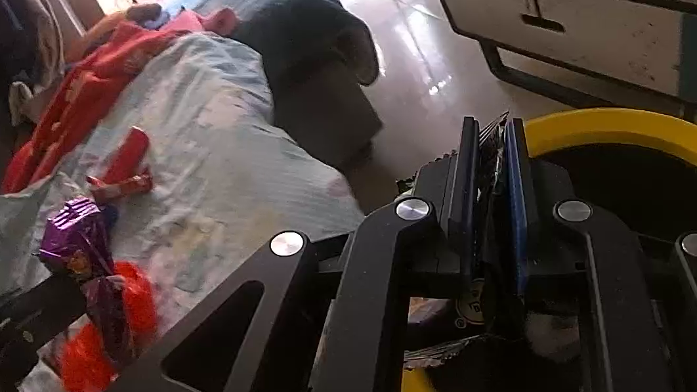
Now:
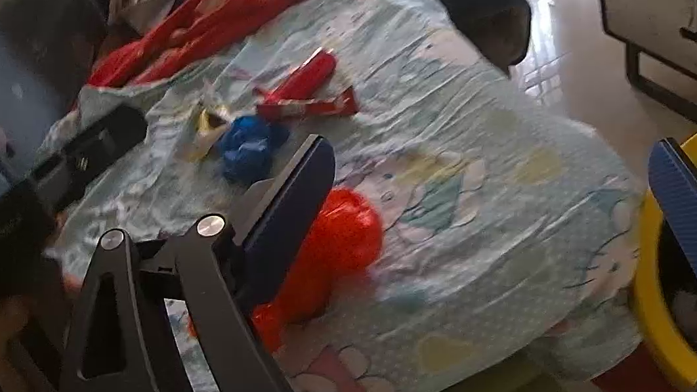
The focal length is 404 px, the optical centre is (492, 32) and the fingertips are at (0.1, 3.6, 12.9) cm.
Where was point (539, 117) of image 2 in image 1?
[272, 174]
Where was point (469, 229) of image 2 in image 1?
[207, 292]
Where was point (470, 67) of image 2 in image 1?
[229, 129]
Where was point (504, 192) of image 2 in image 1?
[232, 255]
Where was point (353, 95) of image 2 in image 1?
[151, 171]
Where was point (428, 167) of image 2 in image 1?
[193, 234]
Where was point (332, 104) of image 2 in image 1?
[137, 182]
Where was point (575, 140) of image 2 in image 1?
[297, 196]
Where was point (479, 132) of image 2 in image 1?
[223, 197]
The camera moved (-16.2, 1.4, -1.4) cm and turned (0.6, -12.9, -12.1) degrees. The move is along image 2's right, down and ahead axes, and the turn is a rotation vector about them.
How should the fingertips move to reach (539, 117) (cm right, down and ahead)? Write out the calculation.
Match in image 1: (272, 174)
Lens distortion: too large to triangulate
Depth by eye ≈ 30.6 cm
Right of the camera ≈ 3.6 cm
Down from the camera ≈ 6.6 cm
Offset = (right, down, depth) - fingertips = (3.6, 6.6, 30.6) - (0.1, 3.6, 12.9) = (3.5, 3.0, 17.7) cm
Is that point where the fingertips would close? no
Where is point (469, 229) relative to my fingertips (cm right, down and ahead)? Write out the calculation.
Match in image 1: (207, 292)
Lens distortion: too large to triangulate
Depth by eye ≈ 23.0 cm
Right of the camera ≈ -1.4 cm
Down from the camera ≈ 12.2 cm
Offset = (right, down, depth) - fingertips = (-1.4, 12.2, 23.0) - (0.1, 3.6, 12.9) = (-1.5, 8.6, 10.1) cm
Is that point where the fingertips would close? no
